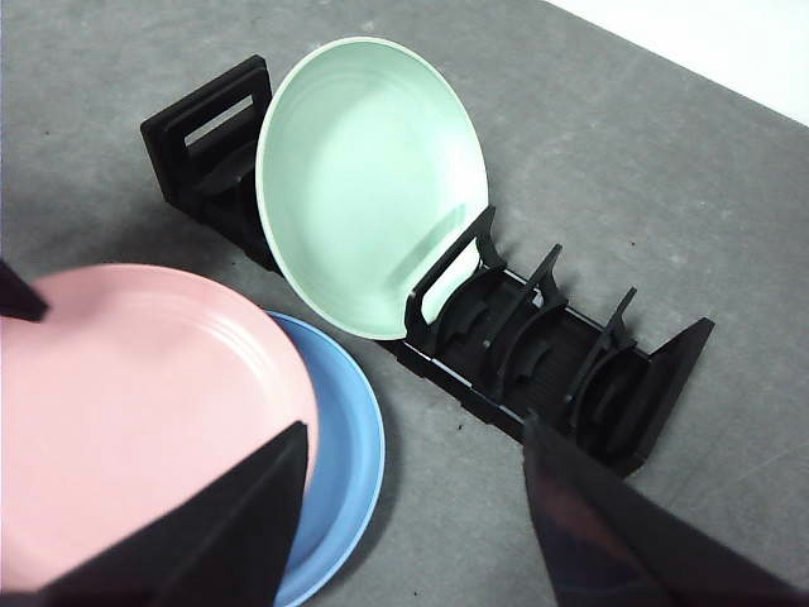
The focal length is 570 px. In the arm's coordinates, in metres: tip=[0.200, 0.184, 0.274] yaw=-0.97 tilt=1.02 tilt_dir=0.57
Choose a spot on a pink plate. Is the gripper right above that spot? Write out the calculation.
Pink plate: pixel (128, 419)
Where the gripper would land: below the image
Offset right in the image ≈ -0.148 m
Offset up in the image ≈ 0.088 m
Image right, in the arm's axes = (cos(yaw), sin(yaw)) = (cos(-0.97), sin(-0.97)) = (0.565, -0.825)
Image up, in the arm's axes = (-sin(yaw), cos(yaw)) = (0.825, 0.565)
Move = offset right × image right + offset up × image up = -0.148 × (0.565, -0.825) + 0.088 × (0.825, 0.565) = (-0.011, 0.172) m
Goal = tip + move = (0.200, 0.184) + (-0.011, 0.172) = (0.189, 0.356) m
Length of the move = √((-0.011)² + 0.172²) = 0.172 m
Lined up (within 0.02 m)? 0.172 ≥ 0.02, so no
